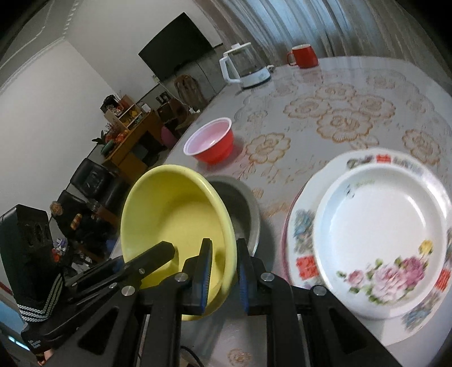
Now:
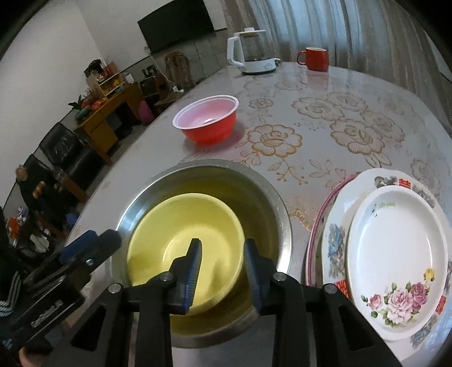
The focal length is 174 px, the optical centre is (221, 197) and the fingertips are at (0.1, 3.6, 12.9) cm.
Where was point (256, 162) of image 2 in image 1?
[252, 171]
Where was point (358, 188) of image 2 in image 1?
[329, 174]
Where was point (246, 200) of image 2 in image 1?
[240, 205]
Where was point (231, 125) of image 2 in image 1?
[230, 143]
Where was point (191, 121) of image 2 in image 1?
[198, 146]
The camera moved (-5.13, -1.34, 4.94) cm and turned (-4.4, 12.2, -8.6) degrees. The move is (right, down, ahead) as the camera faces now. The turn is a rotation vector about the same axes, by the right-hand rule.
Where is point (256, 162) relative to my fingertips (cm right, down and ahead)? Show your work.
Match in image 1: (252, 171)
Lens distortion: small
Corrected for the turn = (252, 171) rotated by (4.4, -12.2, 8.6) degrees = (219, 160)
Disparity in x = 219 - 256 = -37 px
Pixels from centre = 219 - 221 = -2 px
Depth = (focal length * move right - pixels from centre * move ahead) / disparity = (174 * (-5.13) - (-2) * 4.94) / (-37) = (-892.62 - (-9.88)) / (-37) = -882.74 / (-37) = 23.9 cm
Right of the camera = (x - centre x) * depth / focal length = (256 - 221) * 23.9 / 174 = 4.8 cm
Down from the camera = (y - centre y) * depth / focal length = (162 - 197) * 23.9 / 174 = -4.8 cm
Offset = (right, down, depth) - fingertips = (4.8, -4.8, 23.9) - (0.1, 3.6, 12.9) = (4.7, -8.4, 11.0) cm
If I closed now, would that point be between the fingertips? no
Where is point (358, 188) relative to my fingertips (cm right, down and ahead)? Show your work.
Match in image 1: (329, 174)
Lens distortion: too large to triangulate
Estimated depth: about 12.9 cm
Right of the camera: about 13.1 cm
Down from the camera: about -0.9 cm
Offset = (right, down, depth) - fingertips = (13.1, -0.9, 12.9) - (0.1, 3.6, 12.9) = (13.0, -4.5, 0.0) cm
If I closed now, would that point be between the fingertips? no
